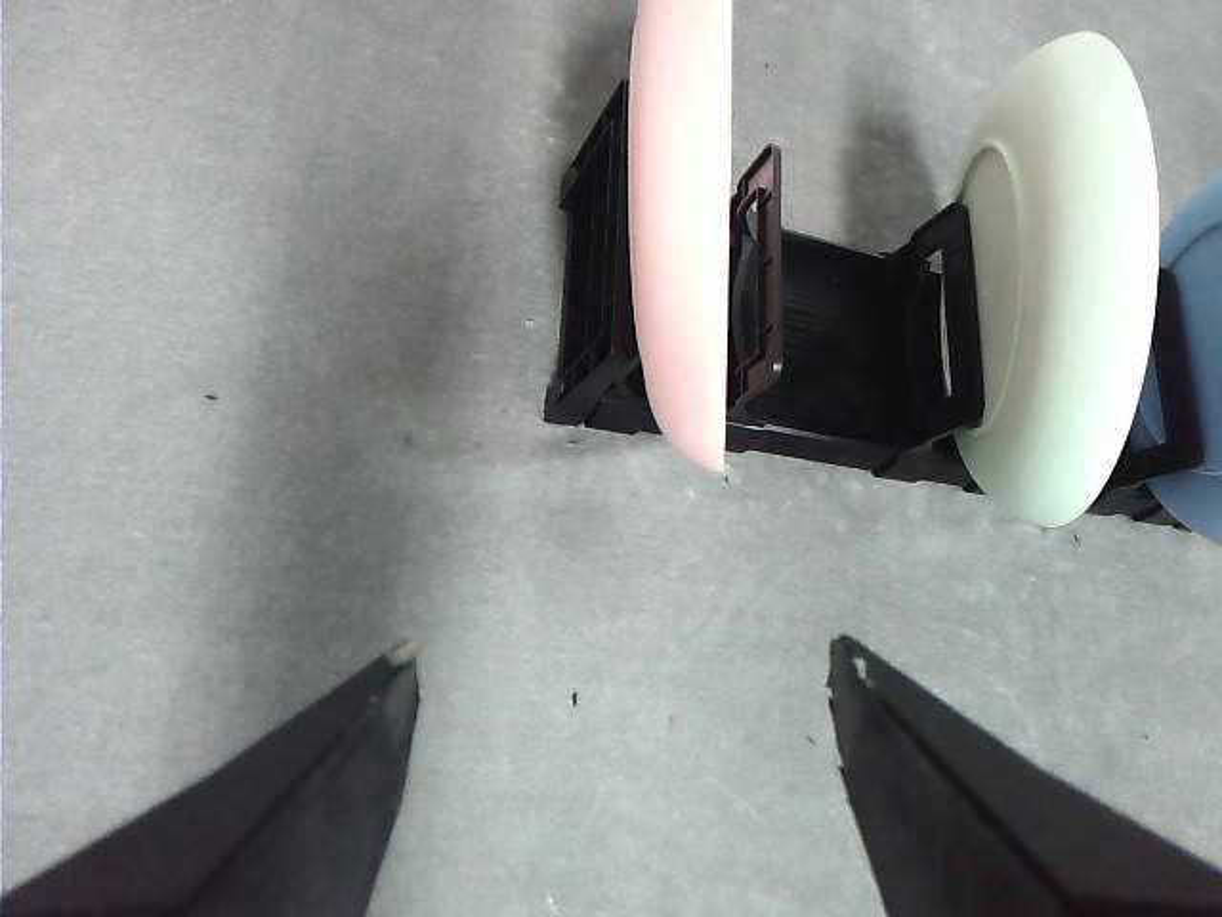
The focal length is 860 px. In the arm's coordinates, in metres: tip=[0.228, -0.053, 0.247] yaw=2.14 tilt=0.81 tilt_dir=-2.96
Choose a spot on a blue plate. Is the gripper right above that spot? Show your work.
Blue plate: at (1190, 495)
Where the gripper would land: (399, 754)
Offset right in the picture ≈ 0.364 m
Offset up in the picture ≈ 0.123 m
Picture right, in the arm's axes = (cos(yaw), sin(yaw)) = (cos(2.14), sin(2.14)) = (-0.539, 0.842)
Picture up, in the arm's axes = (-sin(yaw), cos(yaw)) = (-0.842, -0.539)
Move = offset right · picture right + offset up · picture up = 0.364 · (-0.539, 0.842) + 0.123 · (-0.842, -0.539) = (-0.300, 0.240) m
New position = tip + move = (0.228, -0.053) + (-0.300, 0.240) = (-0.072, 0.187) m
Length of the move = √((-0.300)² + 0.240²) = 0.384 m
Lined up (within 0.02 m)? 0.384 ≥ 0.02, so no
